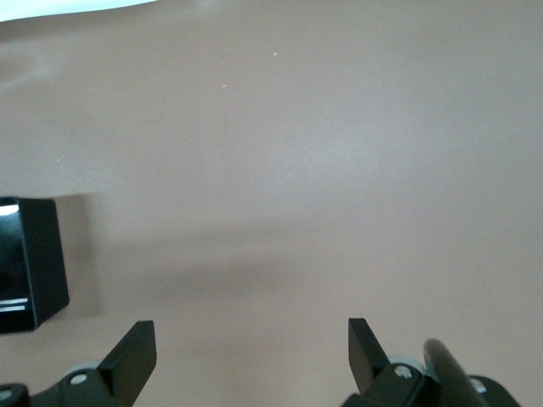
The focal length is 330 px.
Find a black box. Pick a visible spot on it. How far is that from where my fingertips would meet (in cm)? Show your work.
Where the fingertips would meet: pixel (252, 324), depth ~ 16.4 cm
Black box: pixel (32, 275), depth ~ 55.6 cm
Ahead = object depth - fingertip depth = 55.6 - 16.4 = 39.2 cm
Right of the fingertips ~ -40.1 cm
Down from the fingertips ~ 6.1 cm
Distance = sqrt(ahead**2 + right**2 + down**2) = sqrt(39.2**2 + (-40.1)**2 + 6.1**2) = 56.4 cm
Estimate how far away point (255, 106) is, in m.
0.626
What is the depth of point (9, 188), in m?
0.662
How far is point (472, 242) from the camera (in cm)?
62.0
